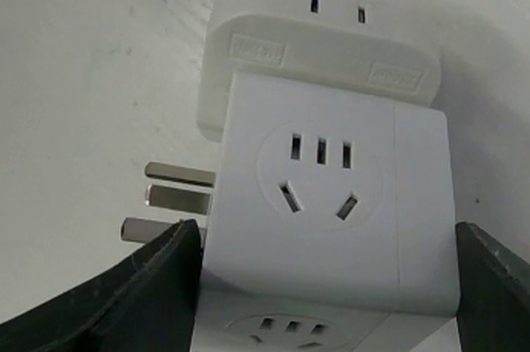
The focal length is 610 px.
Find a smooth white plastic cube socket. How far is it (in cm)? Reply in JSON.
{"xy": [331, 241], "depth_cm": 13.1}
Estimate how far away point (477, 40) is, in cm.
19.0
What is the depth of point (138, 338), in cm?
9.9
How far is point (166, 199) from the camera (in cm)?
15.6
